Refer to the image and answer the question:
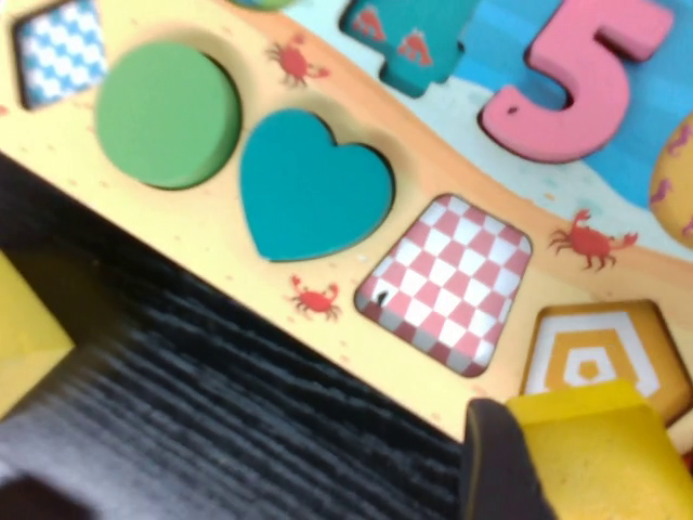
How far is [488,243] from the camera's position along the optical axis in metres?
0.147

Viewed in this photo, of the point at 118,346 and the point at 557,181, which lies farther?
the point at 118,346

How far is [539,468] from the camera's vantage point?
116 millimetres

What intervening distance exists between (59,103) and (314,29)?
2.70 inches

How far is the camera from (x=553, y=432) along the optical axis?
118mm

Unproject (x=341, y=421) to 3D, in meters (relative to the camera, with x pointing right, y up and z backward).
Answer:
(0.001, -0.037, -0.159)

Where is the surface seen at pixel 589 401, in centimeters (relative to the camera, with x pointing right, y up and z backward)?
(4.7, -2.5, -12.3)

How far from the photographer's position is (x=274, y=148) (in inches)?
5.88

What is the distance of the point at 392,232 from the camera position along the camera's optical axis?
149 mm

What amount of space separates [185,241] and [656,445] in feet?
0.354

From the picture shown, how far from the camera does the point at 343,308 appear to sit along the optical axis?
15.1cm

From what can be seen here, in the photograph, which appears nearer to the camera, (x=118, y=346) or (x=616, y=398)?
(x=616, y=398)

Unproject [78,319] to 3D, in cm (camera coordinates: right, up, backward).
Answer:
(-6.9, -1.4, -17.4)

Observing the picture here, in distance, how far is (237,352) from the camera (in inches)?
6.49

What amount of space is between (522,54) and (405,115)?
0.028 metres

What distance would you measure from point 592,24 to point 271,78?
71 mm

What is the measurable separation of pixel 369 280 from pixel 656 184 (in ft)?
0.212

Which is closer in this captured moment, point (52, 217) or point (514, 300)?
point (514, 300)

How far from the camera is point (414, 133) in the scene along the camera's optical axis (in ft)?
0.485

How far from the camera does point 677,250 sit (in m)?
0.138
